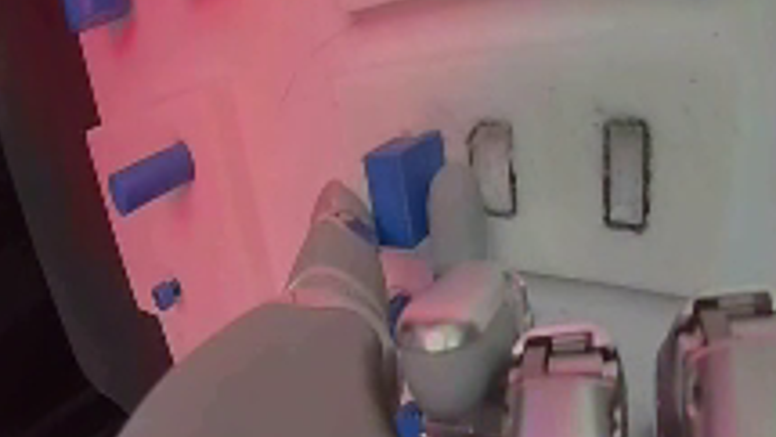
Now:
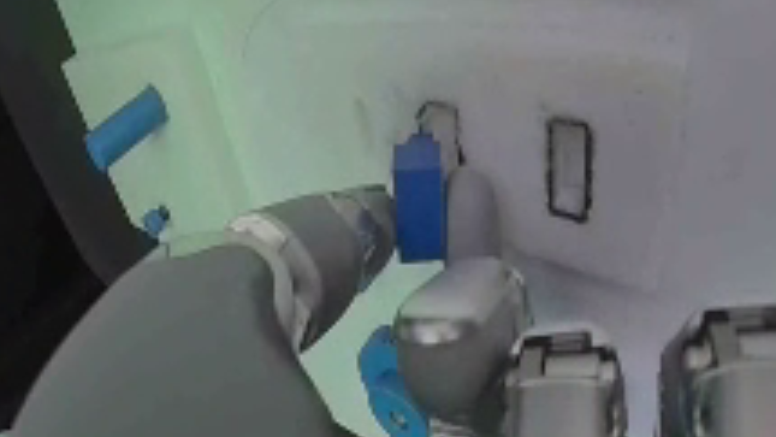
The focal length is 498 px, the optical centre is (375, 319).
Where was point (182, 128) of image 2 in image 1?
[207, 188]
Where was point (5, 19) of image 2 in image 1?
[28, 96]
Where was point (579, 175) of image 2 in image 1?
[636, 179]
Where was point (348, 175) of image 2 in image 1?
hidden
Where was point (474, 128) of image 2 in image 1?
[527, 143]
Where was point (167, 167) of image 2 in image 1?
[186, 233]
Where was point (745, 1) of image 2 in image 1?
out of view
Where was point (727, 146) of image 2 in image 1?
[773, 131]
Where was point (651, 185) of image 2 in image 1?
[707, 179]
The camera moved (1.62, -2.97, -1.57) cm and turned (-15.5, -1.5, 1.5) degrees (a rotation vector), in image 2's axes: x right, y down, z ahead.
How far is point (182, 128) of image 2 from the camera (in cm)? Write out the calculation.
Same point in image 1: (207, 188)
Lens distortion: too large to triangulate
Depth ≈ 20.6 cm
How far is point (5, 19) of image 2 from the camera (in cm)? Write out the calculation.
Same point in image 1: (28, 96)
Lens distortion: too large to triangulate
Depth ≈ 30.0 cm
